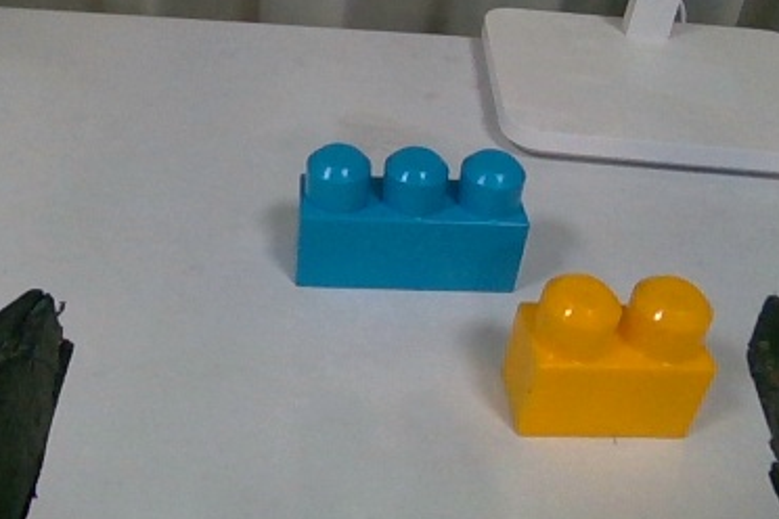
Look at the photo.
The real-world width of the yellow block at (597, 367) is close to 7 cm.
